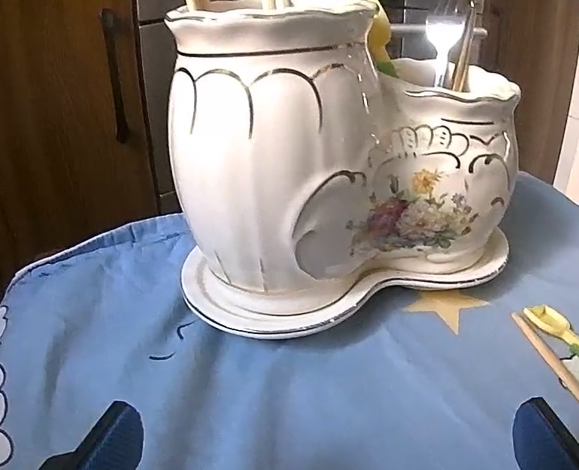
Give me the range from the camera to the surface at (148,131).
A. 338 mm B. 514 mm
B. 514 mm
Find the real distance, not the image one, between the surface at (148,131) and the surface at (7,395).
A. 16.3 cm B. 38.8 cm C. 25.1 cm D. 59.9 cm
B. 38.8 cm
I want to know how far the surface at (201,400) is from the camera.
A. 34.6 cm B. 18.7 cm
B. 18.7 cm
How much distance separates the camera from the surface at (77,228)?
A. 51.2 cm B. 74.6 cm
A. 51.2 cm
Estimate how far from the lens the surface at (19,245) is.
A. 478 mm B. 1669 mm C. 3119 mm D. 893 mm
A. 478 mm
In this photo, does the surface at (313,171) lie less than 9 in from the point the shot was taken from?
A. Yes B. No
A. Yes
